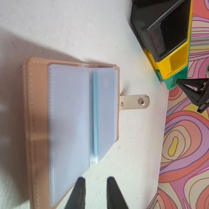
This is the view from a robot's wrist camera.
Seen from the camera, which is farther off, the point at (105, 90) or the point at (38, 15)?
point at (105, 90)

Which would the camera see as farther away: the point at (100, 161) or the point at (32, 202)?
point at (100, 161)

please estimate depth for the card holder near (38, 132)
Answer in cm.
9

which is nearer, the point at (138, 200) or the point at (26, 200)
point at (26, 200)

